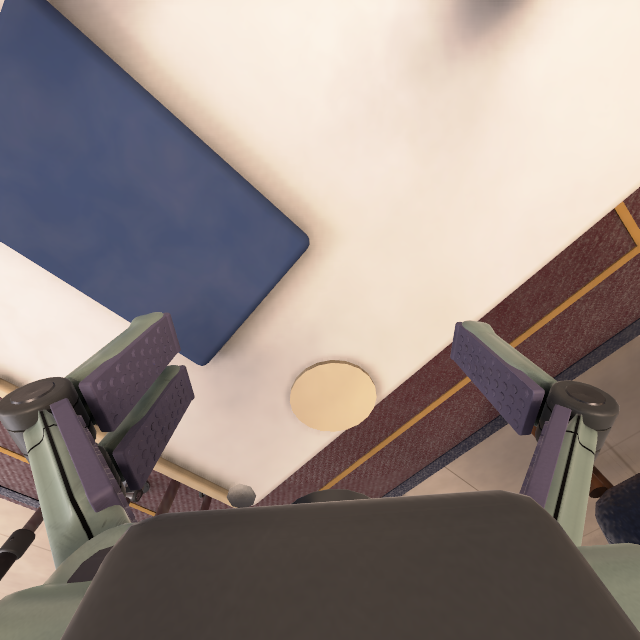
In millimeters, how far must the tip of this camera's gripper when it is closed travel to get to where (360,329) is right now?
180

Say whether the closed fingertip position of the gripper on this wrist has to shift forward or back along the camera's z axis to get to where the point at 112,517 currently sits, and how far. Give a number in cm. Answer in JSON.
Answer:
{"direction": "back", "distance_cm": 8.2}

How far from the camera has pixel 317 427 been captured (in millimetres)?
355

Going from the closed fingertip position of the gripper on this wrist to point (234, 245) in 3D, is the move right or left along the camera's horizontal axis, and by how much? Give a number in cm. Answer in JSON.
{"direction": "left", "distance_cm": 7.1}

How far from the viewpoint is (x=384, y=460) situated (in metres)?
1.020

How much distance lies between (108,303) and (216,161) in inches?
6.21

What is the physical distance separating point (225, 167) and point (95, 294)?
16.0 cm

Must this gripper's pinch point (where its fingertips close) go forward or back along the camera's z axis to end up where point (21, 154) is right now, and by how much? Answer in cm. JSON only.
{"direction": "forward", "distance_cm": 7.9}

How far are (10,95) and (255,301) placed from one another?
21.2 centimetres

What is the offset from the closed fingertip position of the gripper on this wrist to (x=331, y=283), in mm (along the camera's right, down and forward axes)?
(12, -48, 152)

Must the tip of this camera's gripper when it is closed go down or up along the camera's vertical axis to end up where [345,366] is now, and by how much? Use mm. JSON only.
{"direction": "down", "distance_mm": 38}

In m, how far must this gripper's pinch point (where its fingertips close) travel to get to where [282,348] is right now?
0.186

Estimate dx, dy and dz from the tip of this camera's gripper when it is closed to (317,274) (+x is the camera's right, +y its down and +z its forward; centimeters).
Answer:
(-0.2, -5.6, 14.8)

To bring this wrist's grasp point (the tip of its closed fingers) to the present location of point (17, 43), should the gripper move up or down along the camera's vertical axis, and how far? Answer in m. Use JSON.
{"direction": "up", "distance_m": 0.188}

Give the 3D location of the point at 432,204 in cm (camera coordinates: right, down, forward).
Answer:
(9.8, -10.1, 25.7)

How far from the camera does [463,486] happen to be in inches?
44.06

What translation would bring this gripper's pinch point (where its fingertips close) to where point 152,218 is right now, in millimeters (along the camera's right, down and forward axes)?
(-132, -93, 101)

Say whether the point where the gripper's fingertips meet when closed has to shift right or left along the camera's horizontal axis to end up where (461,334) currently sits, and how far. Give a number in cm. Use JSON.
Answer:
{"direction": "right", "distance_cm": 6.1}

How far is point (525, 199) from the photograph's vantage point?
258 millimetres

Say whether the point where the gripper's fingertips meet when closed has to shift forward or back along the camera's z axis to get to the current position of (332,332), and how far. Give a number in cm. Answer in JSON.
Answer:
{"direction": "forward", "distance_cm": 17.5}
